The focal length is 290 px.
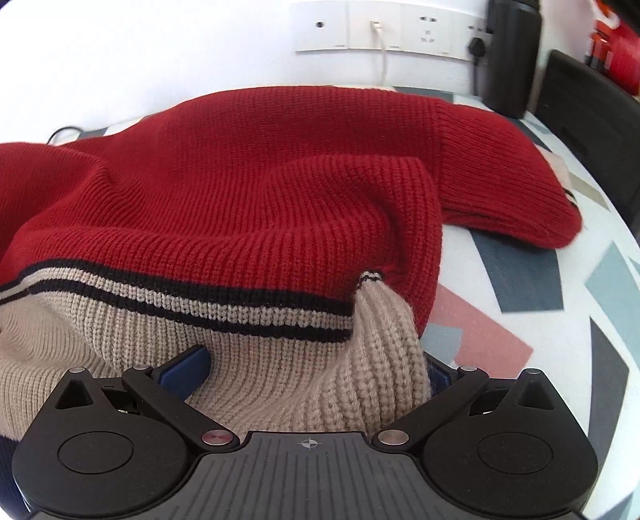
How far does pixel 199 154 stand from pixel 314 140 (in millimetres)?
109

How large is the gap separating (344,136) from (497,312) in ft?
0.58

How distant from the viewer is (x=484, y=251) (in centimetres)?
20.4

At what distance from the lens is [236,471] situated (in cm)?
4.6

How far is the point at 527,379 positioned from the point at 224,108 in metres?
0.29

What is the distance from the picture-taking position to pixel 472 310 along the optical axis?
175mm

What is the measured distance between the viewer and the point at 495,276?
0.19 metres

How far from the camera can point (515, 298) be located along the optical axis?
177 mm

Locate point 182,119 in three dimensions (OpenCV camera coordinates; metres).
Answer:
(-0.122, -0.154, 0.247)

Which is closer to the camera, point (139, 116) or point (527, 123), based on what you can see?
point (527, 123)

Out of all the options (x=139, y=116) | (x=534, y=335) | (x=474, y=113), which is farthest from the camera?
(x=139, y=116)

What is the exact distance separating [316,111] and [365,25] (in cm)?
30.1

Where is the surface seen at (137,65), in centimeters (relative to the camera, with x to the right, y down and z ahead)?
(-30.4, -37.8, 37.6)

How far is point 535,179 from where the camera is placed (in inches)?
6.99

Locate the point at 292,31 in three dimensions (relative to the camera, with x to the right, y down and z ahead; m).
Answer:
(-0.023, -0.389, 0.360)

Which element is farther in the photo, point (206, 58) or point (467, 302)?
point (206, 58)

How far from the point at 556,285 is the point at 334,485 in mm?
240

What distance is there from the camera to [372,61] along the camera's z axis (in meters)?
0.40

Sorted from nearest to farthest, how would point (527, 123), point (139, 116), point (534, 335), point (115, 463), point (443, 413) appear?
point (115, 463) → point (443, 413) → point (534, 335) → point (527, 123) → point (139, 116)

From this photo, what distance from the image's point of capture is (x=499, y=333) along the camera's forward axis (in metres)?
0.16

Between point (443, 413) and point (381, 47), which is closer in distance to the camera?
point (443, 413)

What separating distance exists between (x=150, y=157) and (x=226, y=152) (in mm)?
92

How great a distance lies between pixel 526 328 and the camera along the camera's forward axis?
0.16 m
